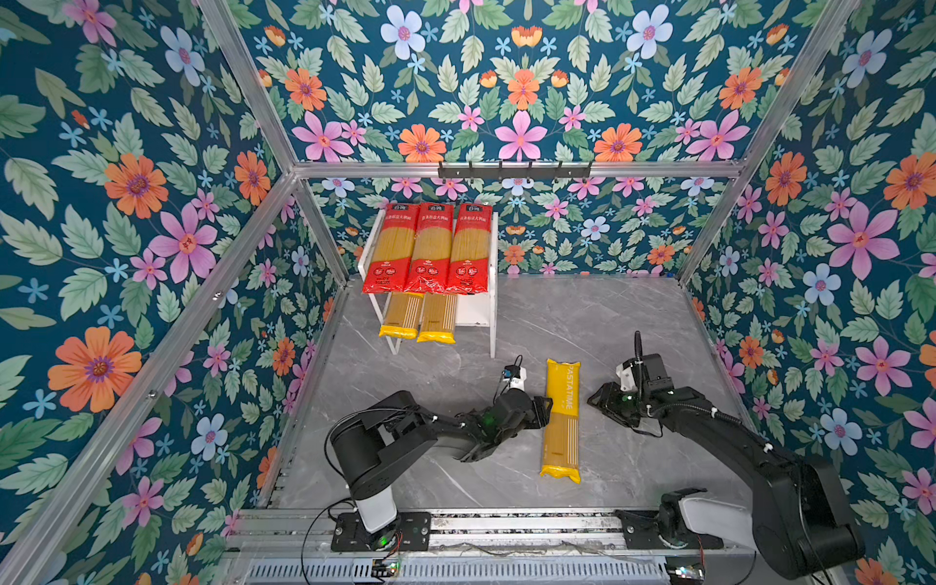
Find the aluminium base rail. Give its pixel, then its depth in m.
(263, 548), 0.747 m
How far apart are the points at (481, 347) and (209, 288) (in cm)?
64.8
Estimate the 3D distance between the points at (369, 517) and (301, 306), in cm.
67.4
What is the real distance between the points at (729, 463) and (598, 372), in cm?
49.0
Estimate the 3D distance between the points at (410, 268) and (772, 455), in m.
0.685
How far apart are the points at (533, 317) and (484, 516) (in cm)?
56.7
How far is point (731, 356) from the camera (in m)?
1.045
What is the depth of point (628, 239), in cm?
115.9
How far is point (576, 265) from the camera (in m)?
1.241
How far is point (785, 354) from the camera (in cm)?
85.7
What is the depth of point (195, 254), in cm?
68.2
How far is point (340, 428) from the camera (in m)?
0.494
